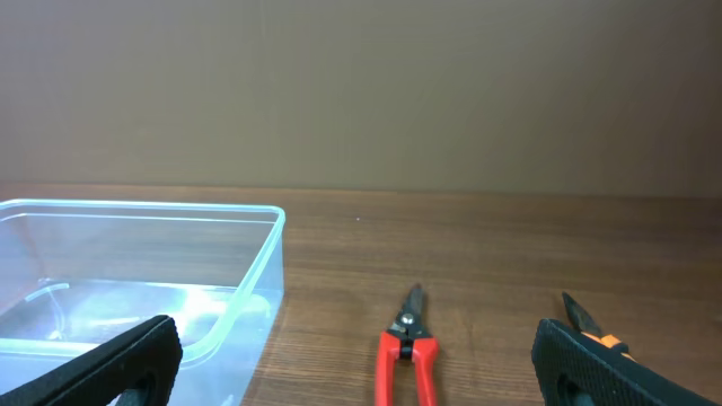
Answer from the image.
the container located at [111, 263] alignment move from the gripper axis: left by 26.9cm, down by 15.3cm
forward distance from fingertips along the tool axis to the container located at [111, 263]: 25.6cm
